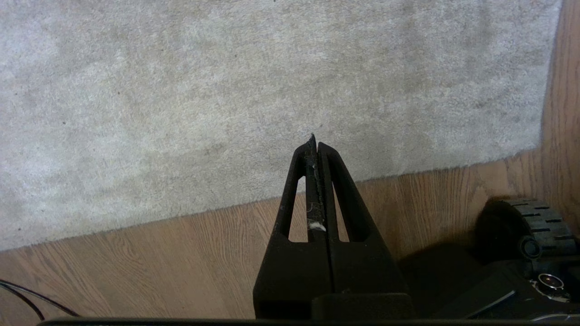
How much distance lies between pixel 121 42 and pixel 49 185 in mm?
305

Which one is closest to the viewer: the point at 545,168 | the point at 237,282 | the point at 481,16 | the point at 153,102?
the point at 481,16

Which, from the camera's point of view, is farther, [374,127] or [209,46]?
[374,127]

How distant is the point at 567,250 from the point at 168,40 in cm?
61.6

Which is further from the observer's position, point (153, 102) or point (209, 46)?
point (153, 102)

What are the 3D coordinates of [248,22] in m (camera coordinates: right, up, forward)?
(-0.057, 0.196, 0.396)

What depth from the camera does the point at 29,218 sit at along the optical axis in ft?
1.82

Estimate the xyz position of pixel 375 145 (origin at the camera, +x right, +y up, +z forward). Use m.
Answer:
(0.133, 0.034, 0.463)

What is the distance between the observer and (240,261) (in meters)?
0.58

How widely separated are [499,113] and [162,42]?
493mm

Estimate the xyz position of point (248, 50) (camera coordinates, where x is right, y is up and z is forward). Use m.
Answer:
(-0.059, 0.164, 0.411)

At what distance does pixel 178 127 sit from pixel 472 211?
52.4 centimetres

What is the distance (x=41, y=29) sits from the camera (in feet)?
1.34

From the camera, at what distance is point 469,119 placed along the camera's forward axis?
16.95 inches

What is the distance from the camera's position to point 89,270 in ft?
2.01

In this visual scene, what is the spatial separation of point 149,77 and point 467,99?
465mm

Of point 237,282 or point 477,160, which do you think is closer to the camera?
point 477,160

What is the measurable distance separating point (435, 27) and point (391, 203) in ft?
0.93

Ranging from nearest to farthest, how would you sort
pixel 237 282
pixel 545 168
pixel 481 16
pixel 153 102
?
1. pixel 481 16
2. pixel 153 102
3. pixel 545 168
4. pixel 237 282

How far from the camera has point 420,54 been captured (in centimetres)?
40.7

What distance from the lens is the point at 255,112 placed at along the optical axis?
0.45 meters

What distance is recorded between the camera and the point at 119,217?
1.781 ft

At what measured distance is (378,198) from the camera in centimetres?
51.8
